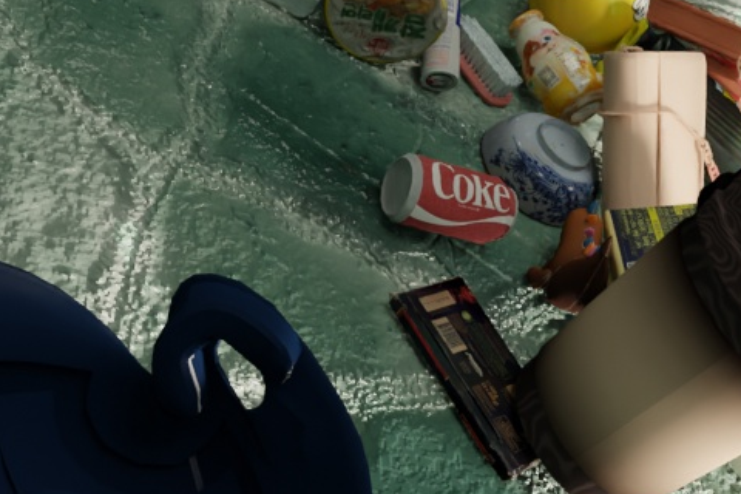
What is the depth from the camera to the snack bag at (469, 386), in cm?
100.4
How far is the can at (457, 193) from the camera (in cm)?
107.8
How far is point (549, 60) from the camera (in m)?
1.248
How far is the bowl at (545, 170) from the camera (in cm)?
120.0
